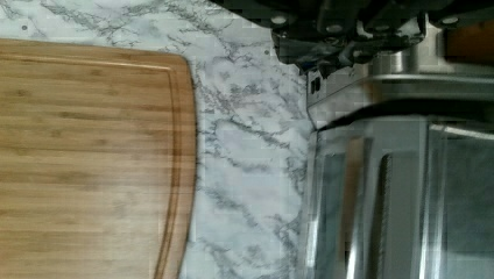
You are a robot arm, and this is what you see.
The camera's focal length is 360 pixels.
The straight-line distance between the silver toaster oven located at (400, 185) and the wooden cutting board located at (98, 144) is 31.7 centimeters.
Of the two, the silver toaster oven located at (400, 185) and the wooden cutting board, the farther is the wooden cutting board.
